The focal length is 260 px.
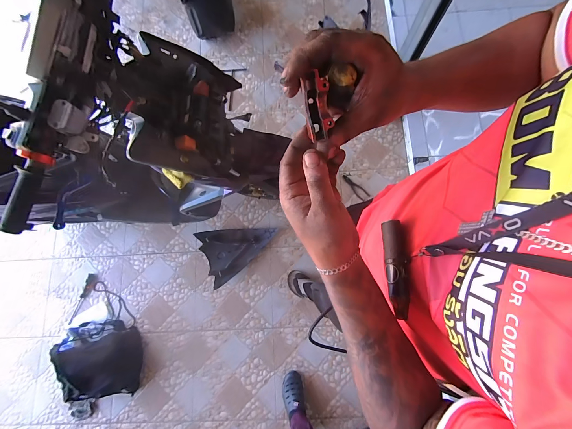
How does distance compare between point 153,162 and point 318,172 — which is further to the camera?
point 153,162

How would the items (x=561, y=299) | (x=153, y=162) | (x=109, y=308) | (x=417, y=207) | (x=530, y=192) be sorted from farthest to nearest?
(x=109, y=308) → (x=153, y=162) → (x=417, y=207) → (x=530, y=192) → (x=561, y=299)

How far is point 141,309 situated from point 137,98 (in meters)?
1.123

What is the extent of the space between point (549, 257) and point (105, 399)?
167.7 cm

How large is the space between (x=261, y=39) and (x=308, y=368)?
1890mm

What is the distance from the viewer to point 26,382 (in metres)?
1.258

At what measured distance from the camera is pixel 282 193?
0.270m

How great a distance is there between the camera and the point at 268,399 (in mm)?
1176

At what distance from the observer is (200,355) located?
1.242 meters

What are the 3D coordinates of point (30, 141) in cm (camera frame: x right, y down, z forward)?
(-42.0, -12.0, 42.6)

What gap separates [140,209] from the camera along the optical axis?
1115mm

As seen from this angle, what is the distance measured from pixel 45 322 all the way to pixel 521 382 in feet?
6.081

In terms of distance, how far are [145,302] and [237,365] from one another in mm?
559

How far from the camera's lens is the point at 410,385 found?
266 mm

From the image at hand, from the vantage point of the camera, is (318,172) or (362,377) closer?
(318,172)

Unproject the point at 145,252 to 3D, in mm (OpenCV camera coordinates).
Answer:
(-753, 205, 1386)

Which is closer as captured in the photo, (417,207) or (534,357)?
(534,357)

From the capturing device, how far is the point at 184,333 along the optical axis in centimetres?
127.4

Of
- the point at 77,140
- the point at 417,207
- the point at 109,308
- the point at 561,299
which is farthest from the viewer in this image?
the point at 109,308

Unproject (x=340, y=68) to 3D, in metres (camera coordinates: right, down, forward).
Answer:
(0.044, -0.119, 0.212)

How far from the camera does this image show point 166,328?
1.281m

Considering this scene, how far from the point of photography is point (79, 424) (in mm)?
1192

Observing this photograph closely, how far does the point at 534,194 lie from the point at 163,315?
4.793ft
